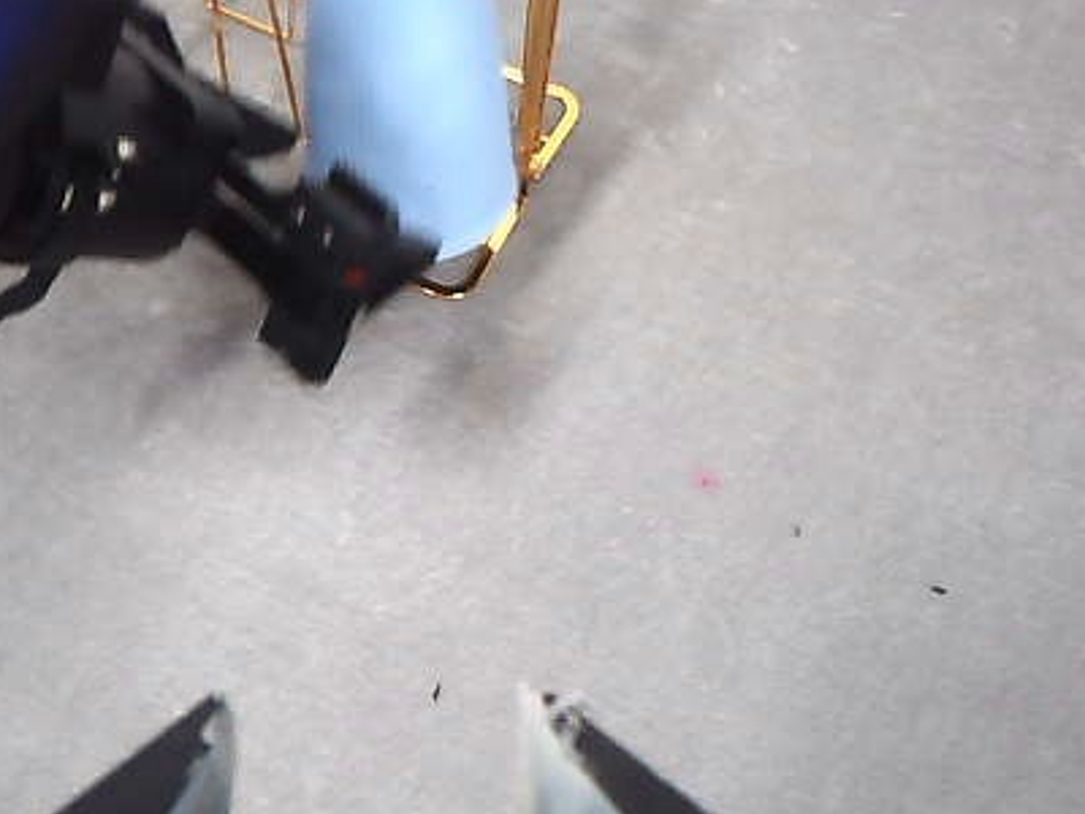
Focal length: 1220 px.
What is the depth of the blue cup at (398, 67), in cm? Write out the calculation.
Actual span ≈ 6.4 cm
Edge pixels: (310, 67), (500, 67)
Apparent span = 500 − 310 = 190 px
Depth = focal length × actual span / apparent span = 1220 × 6.4 / 190 = 41.1 cm
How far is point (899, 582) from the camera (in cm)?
44.3
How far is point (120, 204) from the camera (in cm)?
33.6
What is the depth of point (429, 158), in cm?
41.6
